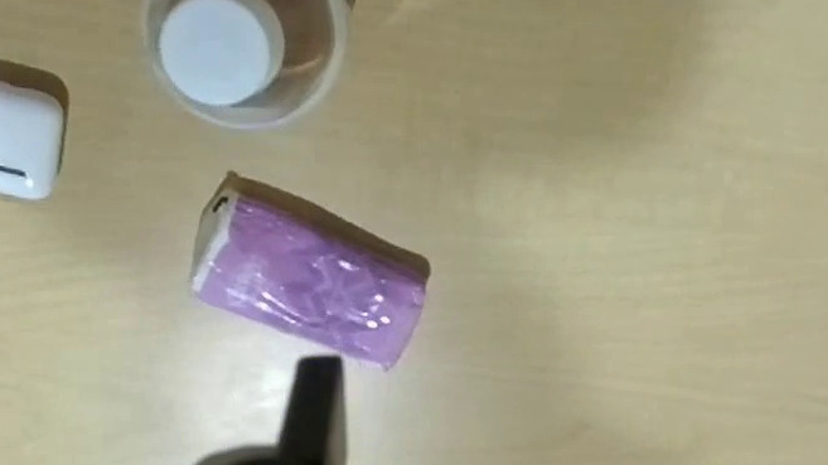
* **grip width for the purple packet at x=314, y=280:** 66 millimeters
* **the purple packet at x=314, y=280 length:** 122 millimeters
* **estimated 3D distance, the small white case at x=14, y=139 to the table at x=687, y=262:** 347 millimeters
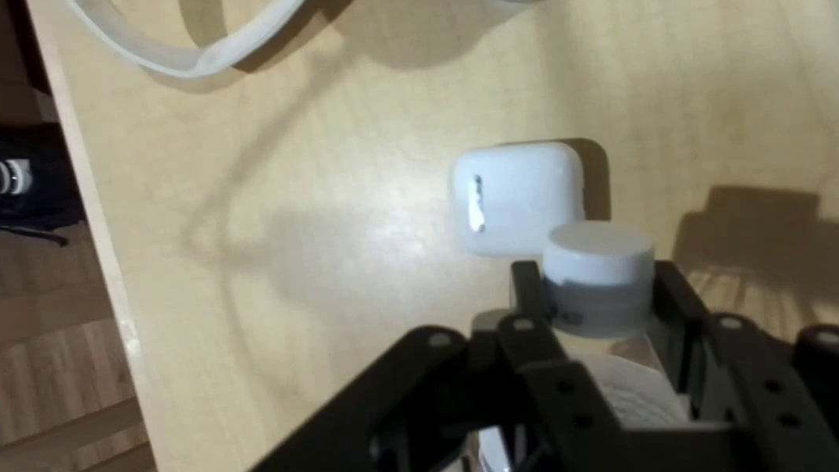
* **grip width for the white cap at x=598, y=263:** 30 millimeters
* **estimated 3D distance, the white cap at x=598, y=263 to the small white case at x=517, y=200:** 70 millimeters
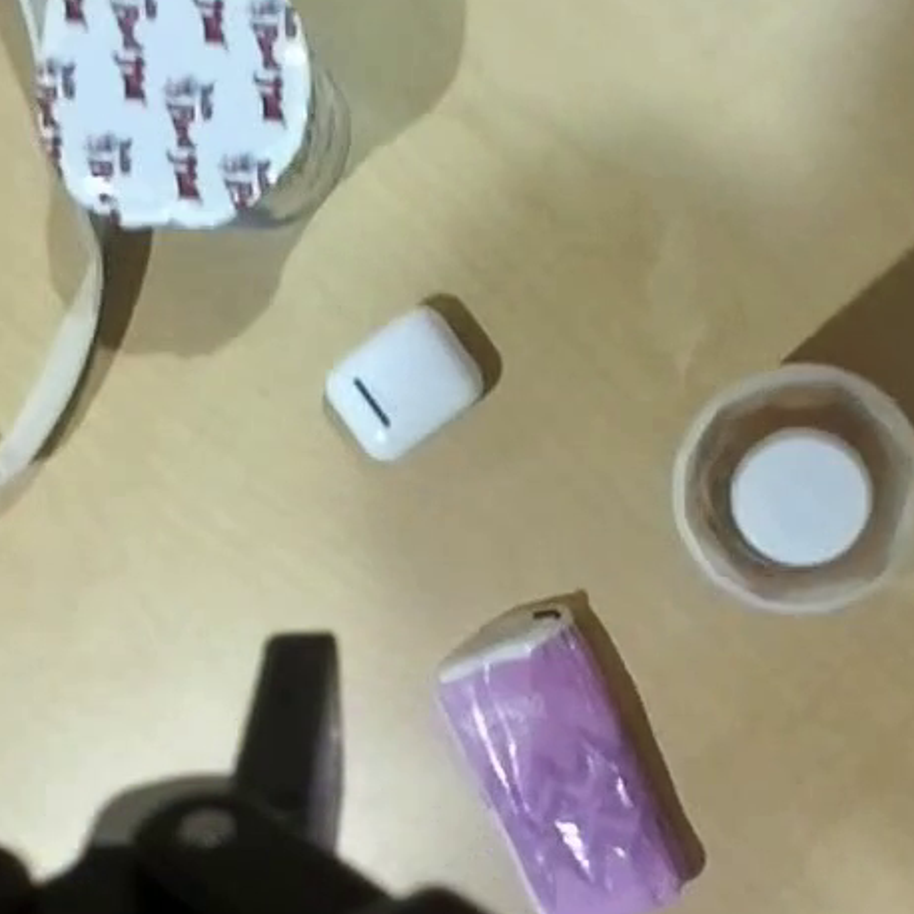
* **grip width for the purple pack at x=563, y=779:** 67 millimeters
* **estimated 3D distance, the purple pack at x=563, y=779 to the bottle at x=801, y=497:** 230 millimeters
